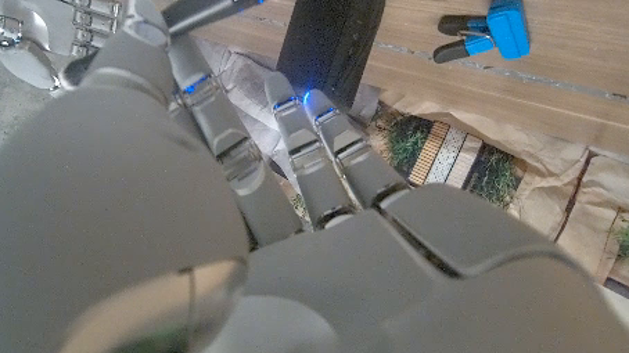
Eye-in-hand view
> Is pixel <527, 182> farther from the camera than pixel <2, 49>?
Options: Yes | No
Yes
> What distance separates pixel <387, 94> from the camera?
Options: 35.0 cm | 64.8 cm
64.8 cm
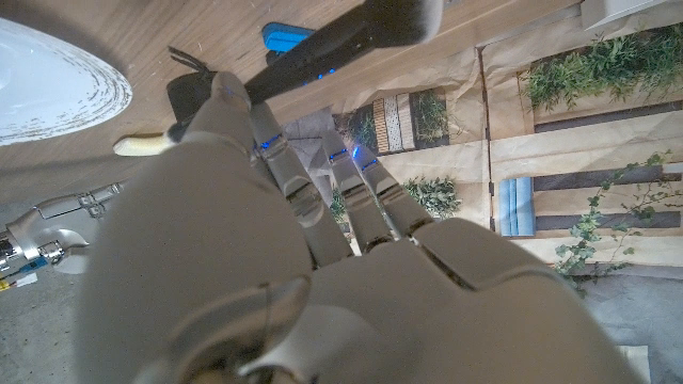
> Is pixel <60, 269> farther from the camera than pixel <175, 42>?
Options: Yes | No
Yes
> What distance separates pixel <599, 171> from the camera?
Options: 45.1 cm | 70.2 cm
45.1 cm
